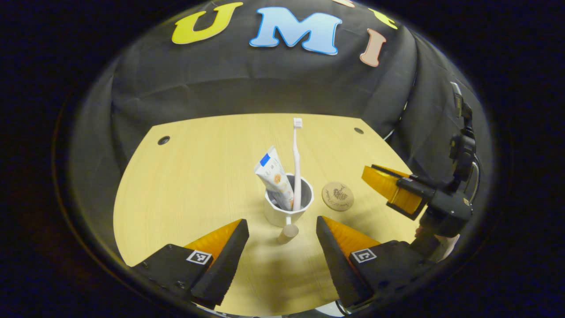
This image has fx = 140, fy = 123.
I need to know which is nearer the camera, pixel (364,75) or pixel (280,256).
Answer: pixel (280,256)
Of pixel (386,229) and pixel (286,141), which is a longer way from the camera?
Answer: pixel (286,141)
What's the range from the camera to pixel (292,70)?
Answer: 503 millimetres
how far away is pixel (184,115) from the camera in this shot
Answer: 551 millimetres
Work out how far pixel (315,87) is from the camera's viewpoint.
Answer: 577 millimetres
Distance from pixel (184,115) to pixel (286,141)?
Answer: 552 millimetres
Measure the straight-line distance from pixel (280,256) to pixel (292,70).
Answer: 737 millimetres
